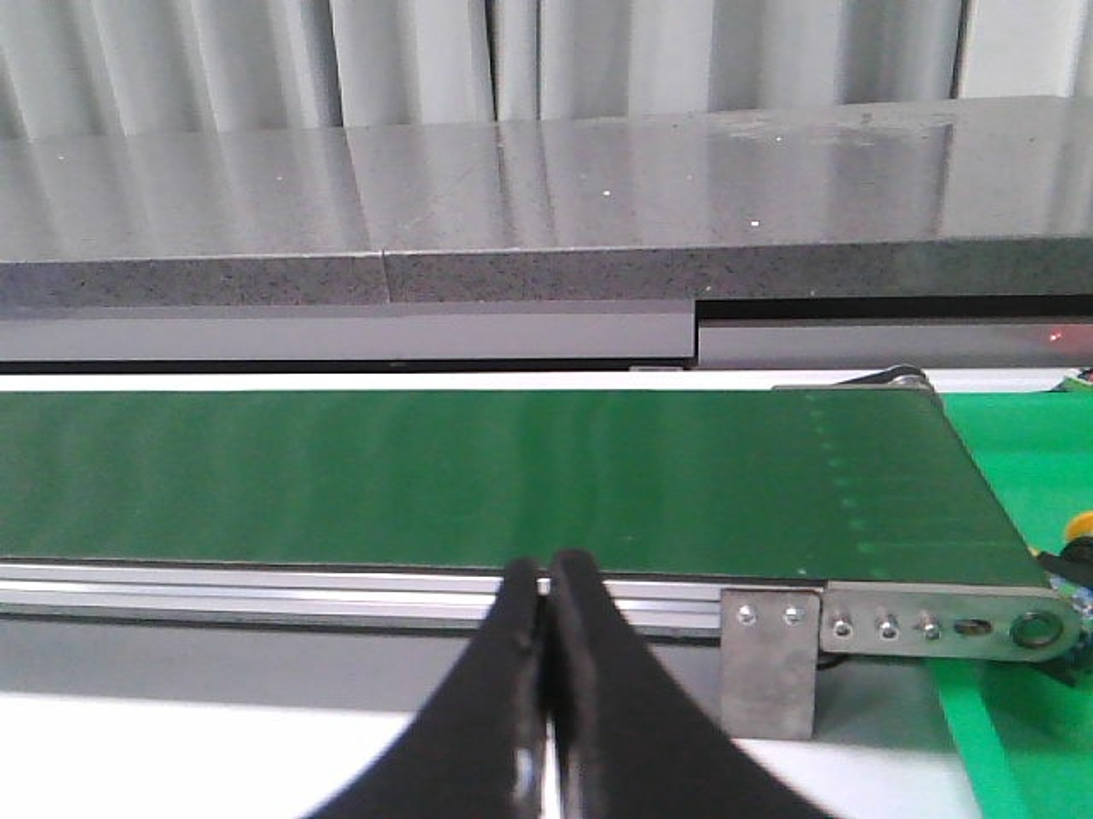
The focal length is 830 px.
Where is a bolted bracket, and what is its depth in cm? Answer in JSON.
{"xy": [769, 657], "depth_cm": 30.3}
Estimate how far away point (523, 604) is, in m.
0.097
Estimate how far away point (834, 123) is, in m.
1.015
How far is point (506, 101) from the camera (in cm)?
119.1
